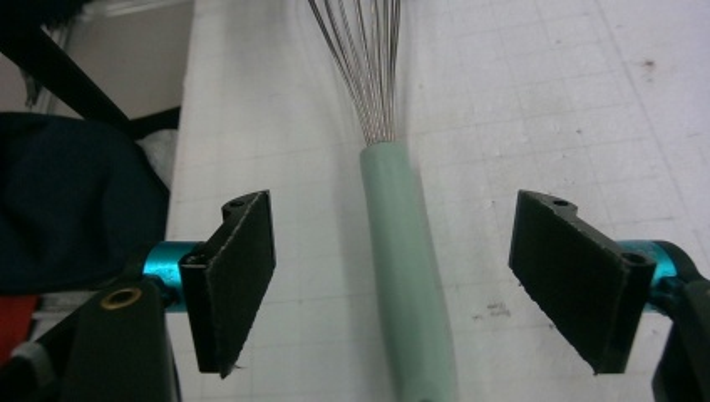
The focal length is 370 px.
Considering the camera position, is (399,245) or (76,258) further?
(76,258)

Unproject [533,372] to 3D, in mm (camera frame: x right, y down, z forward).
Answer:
(72, 69, 145)

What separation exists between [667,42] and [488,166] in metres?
0.113

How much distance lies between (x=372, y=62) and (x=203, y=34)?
122 millimetres

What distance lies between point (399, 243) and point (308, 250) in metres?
0.051

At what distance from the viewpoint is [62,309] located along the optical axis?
0.284m

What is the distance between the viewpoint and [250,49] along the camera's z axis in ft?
0.761

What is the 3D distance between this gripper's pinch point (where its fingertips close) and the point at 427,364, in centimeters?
6.1

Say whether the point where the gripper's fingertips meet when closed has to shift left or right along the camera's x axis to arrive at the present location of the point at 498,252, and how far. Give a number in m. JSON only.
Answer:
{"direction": "right", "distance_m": 0.056}

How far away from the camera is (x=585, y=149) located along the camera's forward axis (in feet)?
0.564

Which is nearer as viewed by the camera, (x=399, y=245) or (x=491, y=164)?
(x=399, y=245)

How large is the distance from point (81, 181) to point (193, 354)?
0.734 feet

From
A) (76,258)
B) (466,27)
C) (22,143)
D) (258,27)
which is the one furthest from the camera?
(22,143)

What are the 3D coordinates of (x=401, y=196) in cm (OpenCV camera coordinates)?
(2.0, -0.2, 15.5)

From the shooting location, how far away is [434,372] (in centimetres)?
13.5

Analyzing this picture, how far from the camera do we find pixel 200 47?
0.240m

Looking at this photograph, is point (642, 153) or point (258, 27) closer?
point (642, 153)

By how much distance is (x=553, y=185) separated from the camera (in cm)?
16.9

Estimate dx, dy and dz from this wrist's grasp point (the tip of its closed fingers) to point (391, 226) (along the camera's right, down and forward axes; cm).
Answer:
(0.6, 0.4, 4.0)

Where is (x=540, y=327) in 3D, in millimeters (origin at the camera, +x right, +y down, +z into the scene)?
(77, 53, 150)

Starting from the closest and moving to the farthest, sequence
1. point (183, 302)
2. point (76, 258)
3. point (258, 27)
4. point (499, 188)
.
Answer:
point (183, 302)
point (499, 188)
point (258, 27)
point (76, 258)

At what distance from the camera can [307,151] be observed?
0.199m

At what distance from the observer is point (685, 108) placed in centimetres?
17.1

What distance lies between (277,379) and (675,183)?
197 millimetres

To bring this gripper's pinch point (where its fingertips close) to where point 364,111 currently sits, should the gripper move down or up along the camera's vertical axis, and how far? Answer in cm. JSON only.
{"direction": "up", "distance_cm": 5.6}

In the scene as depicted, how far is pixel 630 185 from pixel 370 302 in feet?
0.422

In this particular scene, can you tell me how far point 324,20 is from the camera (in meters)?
0.229
